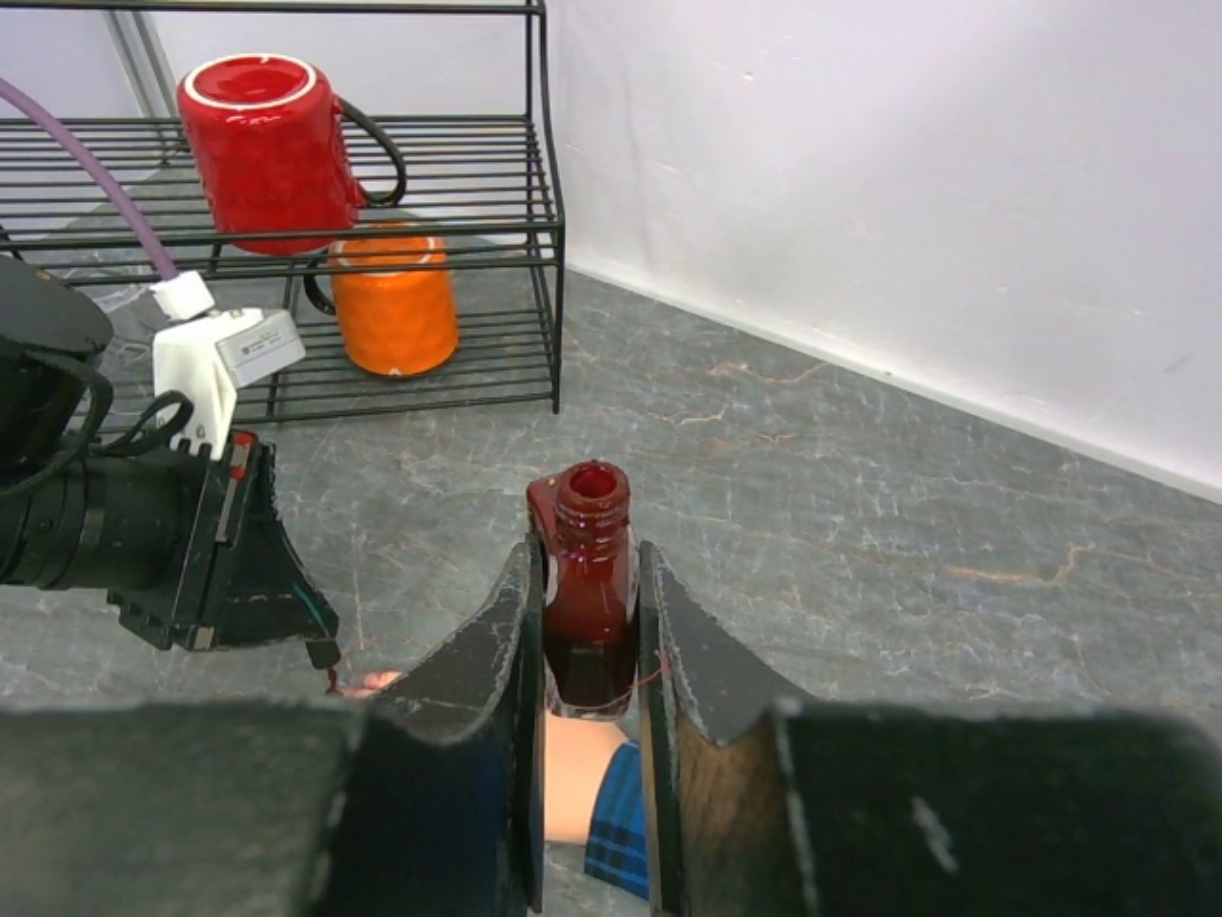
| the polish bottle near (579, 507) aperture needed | 16 mm |
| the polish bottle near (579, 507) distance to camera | 118 mm |
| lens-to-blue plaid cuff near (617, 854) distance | 353 mm |
